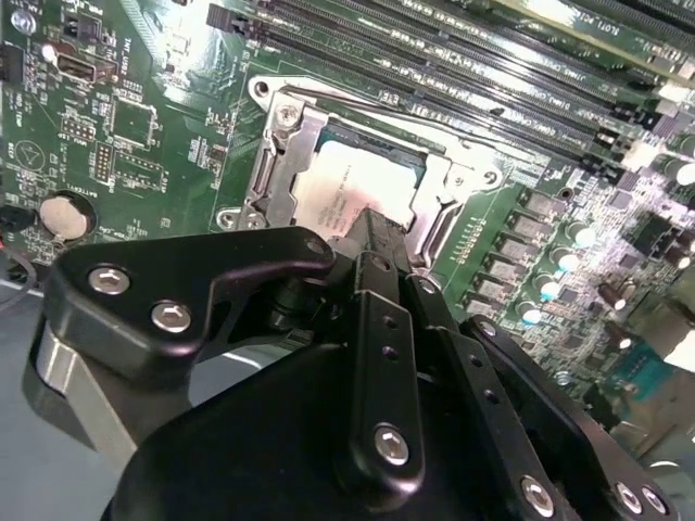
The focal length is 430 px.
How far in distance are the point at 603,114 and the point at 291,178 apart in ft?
0.388

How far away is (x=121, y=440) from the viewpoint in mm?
64

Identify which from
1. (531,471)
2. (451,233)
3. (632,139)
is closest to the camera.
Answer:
(531,471)

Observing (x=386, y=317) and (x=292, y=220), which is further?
(x=292, y=220)

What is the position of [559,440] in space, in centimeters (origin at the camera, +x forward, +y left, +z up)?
(9.6, -4.8, -4.1)

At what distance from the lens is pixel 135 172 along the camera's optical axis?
0.585ft

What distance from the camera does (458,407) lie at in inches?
3.40

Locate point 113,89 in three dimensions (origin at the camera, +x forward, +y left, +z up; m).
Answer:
(0.164, 0.090, 0.065)

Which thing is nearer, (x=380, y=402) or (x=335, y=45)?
(x=380, y=402)

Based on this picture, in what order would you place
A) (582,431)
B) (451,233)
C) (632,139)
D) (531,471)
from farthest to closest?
(451,233) > (632,139) > (582,431) > (531,471)

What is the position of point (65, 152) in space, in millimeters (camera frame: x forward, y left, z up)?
(176, 116, 43)

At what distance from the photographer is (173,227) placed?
0.189 meters

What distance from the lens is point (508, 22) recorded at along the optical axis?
0.147 metres

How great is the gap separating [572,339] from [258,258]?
0.170 m

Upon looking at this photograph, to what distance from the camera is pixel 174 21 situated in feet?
0.501

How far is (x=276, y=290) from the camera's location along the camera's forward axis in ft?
0.353

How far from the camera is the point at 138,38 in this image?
15.6 centimetres

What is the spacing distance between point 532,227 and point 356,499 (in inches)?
5.60

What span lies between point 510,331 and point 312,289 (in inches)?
5.10

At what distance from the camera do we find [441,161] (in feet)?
0.538

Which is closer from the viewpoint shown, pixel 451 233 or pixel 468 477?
pixel 468 477

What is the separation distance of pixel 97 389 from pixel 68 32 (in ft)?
0.463

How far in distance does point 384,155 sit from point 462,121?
32mm
